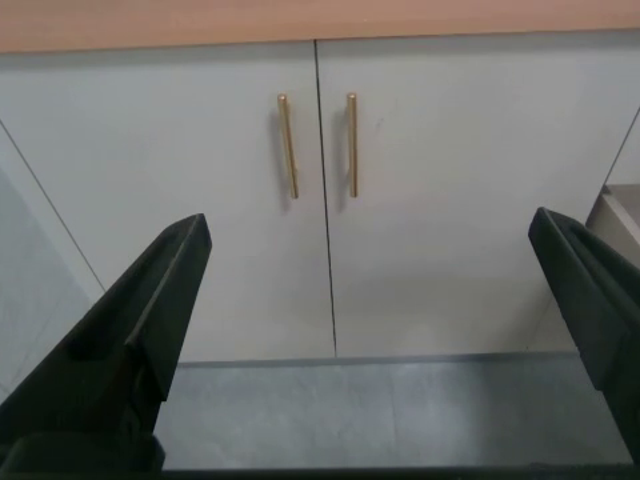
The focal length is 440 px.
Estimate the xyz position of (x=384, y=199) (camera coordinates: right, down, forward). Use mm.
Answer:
(92, -58, 621)

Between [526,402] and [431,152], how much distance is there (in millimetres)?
665

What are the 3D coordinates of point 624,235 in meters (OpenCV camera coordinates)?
(0.427, -0.007, 0.583)

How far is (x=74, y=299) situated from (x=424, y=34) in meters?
0.67

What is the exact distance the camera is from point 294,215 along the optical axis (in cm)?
64.3

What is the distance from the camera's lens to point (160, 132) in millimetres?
553

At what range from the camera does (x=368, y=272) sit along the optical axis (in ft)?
2.40

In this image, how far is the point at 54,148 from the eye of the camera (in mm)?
573

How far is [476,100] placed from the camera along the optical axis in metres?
0.51

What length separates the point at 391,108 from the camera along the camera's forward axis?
0.52 metres

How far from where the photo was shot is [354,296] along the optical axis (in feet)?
2.54

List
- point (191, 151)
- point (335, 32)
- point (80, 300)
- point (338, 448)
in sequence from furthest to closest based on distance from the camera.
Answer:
1. point (338, 448)
2. point (80, 300)
3. point (191, 151)
4. point (335, 32)

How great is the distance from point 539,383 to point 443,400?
0.744 ft

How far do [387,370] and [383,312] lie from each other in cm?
24.6

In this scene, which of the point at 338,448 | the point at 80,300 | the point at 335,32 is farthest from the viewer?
the point at 338,448

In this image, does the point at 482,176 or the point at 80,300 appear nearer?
the point at 482,176

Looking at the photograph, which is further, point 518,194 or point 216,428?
point 216,428

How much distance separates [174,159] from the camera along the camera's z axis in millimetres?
579

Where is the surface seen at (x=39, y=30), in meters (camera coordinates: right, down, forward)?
(-0.310, -0.232, 0.488)

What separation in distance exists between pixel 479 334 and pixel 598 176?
390mm

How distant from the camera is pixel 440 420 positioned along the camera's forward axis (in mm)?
905

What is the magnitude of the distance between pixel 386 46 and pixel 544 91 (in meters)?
0.20

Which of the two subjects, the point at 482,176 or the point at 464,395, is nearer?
the point at 482,176
